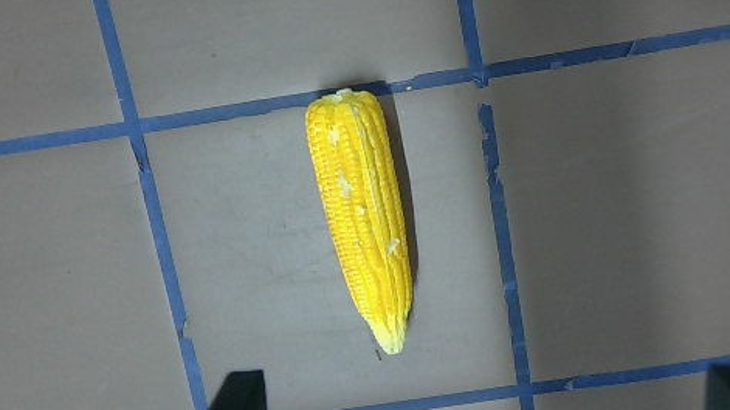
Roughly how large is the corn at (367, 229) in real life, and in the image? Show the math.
True size ~ 18.7 cm
Endpoints: (337, 92), (395, 354)
Size in the image = sqrt((395 - 337)**2 + (354 - 92)**2) = 268 px
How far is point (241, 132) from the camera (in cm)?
49.5
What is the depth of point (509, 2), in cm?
47.4
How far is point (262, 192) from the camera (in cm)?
50.4
